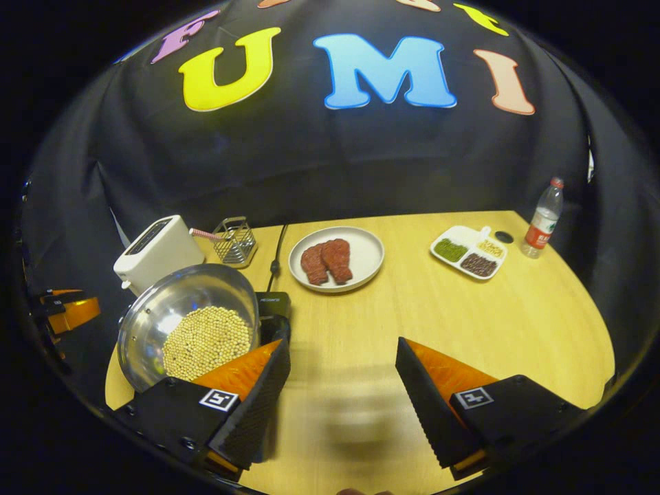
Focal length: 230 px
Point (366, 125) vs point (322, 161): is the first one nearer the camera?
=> yes
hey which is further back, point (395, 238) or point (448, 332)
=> point (395, 238)
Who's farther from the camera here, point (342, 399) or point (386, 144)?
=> point (386, 144)
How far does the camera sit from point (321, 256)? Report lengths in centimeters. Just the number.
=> 48.1
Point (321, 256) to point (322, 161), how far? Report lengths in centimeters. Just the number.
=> 30.5
